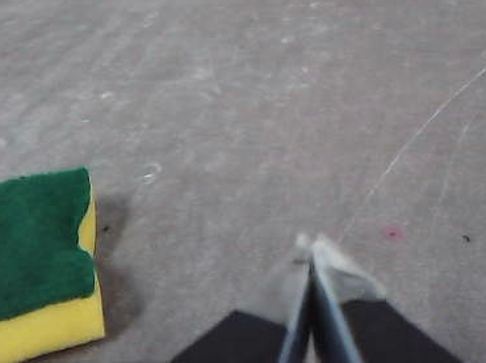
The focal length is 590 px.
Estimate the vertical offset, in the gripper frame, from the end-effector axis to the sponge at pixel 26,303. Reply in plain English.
The TCP, moving up or down in gripper coordinates to center on the sponge at pixel 26,303, needs to go 7.8 centimeters down.
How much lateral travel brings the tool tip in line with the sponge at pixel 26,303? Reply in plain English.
The sideways correction needed to align the end effector with the sponge at pixel 26,303 is 11.7 centimeters left.
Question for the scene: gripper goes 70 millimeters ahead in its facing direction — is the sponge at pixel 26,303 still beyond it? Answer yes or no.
Yes
